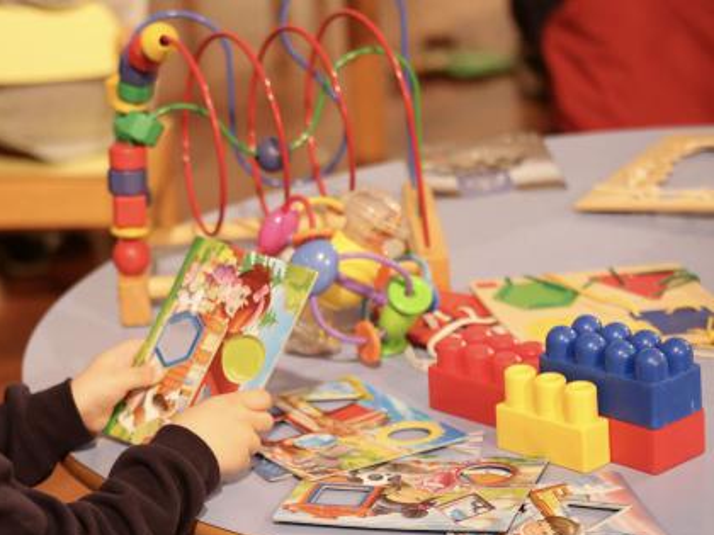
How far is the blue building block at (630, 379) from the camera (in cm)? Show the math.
Endpoints: (540, 355), (702, 396)
Physical size ≈ 12.0 cm
Apparent size = √((702 − 540)² + (396 − 355)²) = 167 px
Focal length ≈ 2610 px
Depth = focal length × physical size / apparent size = 2610 × 12.0 / 167 = 187.5 cm
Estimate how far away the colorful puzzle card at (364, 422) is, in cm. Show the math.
Endpoints: (260, 453), (467, 434)
Physical size ≈ 15.7 cm
Apparent size = √((467 − 260)² + (453 − 434)²) = 208 px
Depth = focal length × physical size / apparent size = 2610 × 15.7 / 208 = 197.0 cm
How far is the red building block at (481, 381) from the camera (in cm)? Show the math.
Endpoints: (441, 339), (537, 367)
Physical size ≈ 7.6 cm
Apparent size = √((537 − 441)² + (367 − 339)²) = 100 px
Depth = focal length × physical size / apparent size = 2610 × 7.6 / 100 = 198.4 cm
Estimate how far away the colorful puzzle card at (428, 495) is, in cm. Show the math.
Endpoints: (288, 495), (529, 493)
Physical size ≈ 17.1 cm
Apparent size = √((529 − 288)² + (495 − 493)²) = 241 px
Depth = focal length × physical size / apparent size = 2610 × 17.1 / 241 = 185.2 cm
